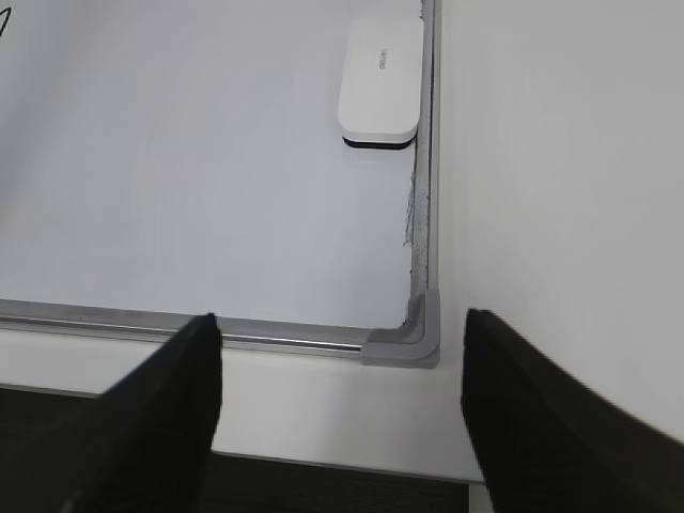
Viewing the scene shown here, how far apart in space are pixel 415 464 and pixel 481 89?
30.4cm

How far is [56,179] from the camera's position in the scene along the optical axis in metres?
0.426

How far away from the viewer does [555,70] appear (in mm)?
453

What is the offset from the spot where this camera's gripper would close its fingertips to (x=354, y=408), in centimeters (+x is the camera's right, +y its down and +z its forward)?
(0.7, 8.0, 20.1)

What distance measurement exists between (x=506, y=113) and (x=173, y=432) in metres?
0.402

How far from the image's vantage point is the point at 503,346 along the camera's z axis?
0.329 ft

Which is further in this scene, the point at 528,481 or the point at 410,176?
the point at 410,176

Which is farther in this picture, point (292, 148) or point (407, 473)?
point (292, 148)

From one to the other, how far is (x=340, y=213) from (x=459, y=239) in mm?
88

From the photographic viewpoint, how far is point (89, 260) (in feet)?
1.259

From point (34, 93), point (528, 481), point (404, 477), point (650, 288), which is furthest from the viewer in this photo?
point (34, 93)

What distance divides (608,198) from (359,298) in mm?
197

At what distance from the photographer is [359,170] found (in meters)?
0.405

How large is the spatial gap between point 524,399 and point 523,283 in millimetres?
280

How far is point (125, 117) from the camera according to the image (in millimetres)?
456

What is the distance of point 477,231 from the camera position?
377 millimetres

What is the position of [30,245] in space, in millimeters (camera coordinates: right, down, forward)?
(-234, 6, 394)

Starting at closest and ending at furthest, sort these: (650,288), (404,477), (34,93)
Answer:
(404,477), (650,288), (34,93)

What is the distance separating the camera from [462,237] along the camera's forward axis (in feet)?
1.232

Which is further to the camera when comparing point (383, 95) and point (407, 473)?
point (383, 95)

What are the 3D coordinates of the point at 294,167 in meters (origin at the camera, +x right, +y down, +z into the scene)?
(-0.039, -0.055, 0.413)

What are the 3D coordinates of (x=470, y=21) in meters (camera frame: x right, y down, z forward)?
(0.118, -0.201, 0.494)

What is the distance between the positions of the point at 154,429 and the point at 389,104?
0.356m

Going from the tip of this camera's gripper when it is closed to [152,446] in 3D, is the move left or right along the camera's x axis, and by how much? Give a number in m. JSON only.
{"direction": "left", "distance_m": 0.027}

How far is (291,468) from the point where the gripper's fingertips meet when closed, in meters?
0.225

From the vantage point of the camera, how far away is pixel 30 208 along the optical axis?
412mm

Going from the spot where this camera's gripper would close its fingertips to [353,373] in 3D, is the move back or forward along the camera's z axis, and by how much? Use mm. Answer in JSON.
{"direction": "forward", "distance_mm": 211}
